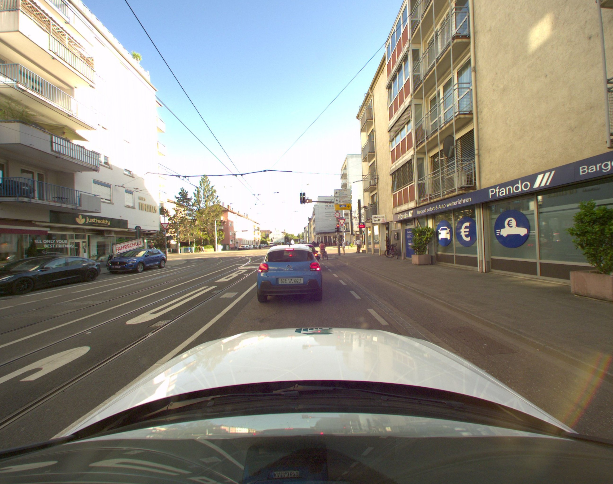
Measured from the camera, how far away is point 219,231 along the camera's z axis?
62.6 metres

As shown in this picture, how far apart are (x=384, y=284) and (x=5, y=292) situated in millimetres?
14144

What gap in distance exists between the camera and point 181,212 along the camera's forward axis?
2336 inches

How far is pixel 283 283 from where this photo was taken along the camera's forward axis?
5.62 meters

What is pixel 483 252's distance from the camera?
8.17m

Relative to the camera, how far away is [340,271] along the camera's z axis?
39.6 ft

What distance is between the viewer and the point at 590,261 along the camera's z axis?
15.1 feet

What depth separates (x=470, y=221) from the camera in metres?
8.99

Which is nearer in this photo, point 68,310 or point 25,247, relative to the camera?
point 68,310

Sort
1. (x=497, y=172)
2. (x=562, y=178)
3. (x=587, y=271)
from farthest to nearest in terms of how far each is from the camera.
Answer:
(x=497, y=172)
(x=562, y=178)
(x=587, y=271)

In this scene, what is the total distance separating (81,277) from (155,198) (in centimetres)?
1435

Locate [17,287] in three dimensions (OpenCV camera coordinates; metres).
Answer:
(-11.48, 1.79, 8.98)

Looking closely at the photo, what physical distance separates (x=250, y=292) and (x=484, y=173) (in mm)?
9014

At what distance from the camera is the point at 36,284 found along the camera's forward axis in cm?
955

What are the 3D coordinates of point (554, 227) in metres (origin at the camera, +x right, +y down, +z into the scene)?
(6.37, -0.33, 6.00)

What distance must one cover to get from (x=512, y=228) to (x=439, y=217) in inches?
166

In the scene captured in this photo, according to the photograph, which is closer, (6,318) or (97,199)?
(6,318)

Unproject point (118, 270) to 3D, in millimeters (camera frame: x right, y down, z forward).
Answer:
(-12058, 1880, 14394)

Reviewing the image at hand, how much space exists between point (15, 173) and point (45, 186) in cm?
169

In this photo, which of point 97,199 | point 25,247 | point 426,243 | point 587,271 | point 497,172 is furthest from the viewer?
point 97,199

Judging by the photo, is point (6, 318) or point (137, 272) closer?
point (6, 318)

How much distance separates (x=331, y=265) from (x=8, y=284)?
14.5m

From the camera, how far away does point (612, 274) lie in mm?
4281
